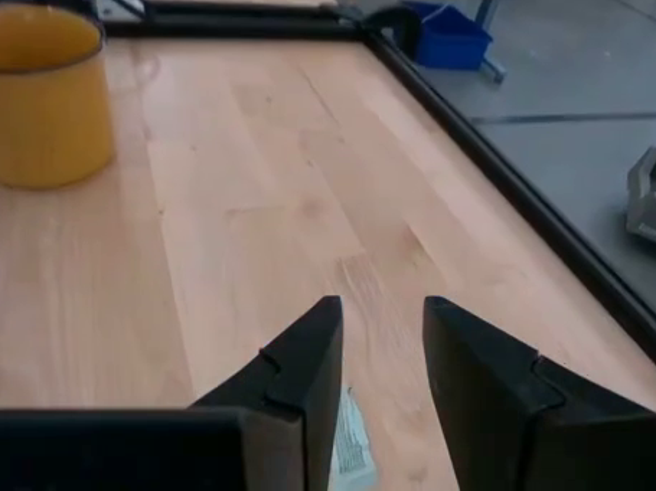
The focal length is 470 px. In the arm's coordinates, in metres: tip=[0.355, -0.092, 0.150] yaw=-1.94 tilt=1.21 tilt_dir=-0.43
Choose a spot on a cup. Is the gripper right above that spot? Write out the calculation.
Cup: pixel (10, 53)
Spot straight below the gripper: below the picture
Offset right in the picture ≈ -0.240 m
Offset up in the picture ≈ 0.275 m
Picture right, in the arm's axes = (cos(yaw), sin(yaw)) = (cos(-1.94), sin(-1.94)) = (-0.361, -0.933)
Picture up, in the arm's axes = (-sin(yaw), cos(yaw)) = (0.933, -0.361)
Move = offset right × picture right + offset up × picture up = -0.240 × (-0.361, -0.933) + 0.275 × (0.933, -0.361) = (0.343, 0.125) m
New position = tip + move = (0.355, -0.092) + (0.343, 0.125) = (0.698, 0.033) m
Distance to move = √(0.343² + 0.125²) = 0.365 m
Lined up (within 0.02 m)? 0.365 ≥ 0.02, so no
